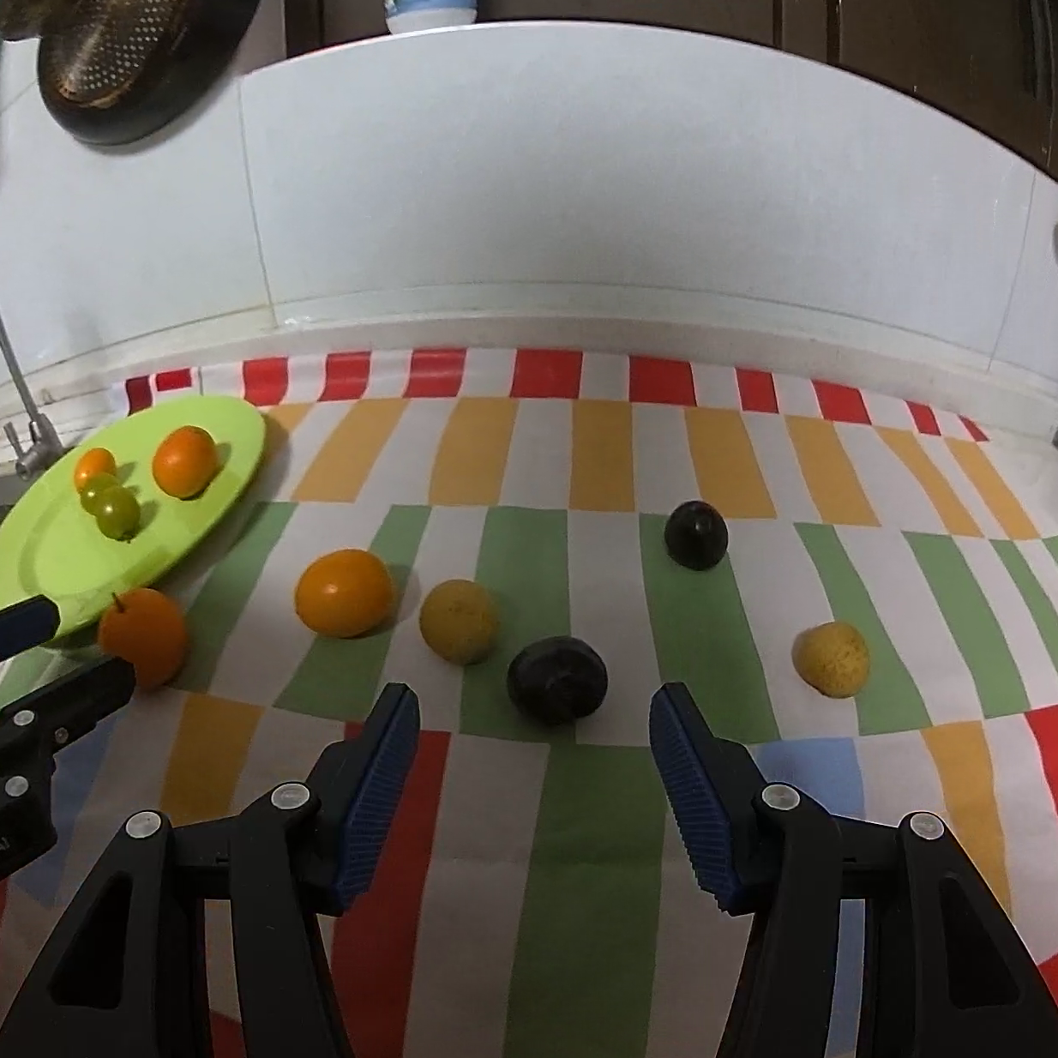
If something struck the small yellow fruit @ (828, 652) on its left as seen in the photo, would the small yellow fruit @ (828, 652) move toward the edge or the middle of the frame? the edge
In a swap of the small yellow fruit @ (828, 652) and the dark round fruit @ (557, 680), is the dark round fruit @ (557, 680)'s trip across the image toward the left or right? right
